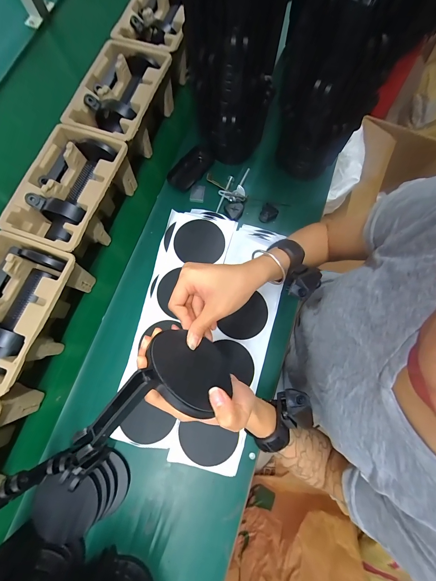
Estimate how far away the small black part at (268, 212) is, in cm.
51.5
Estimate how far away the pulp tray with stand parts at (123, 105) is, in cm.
51.8
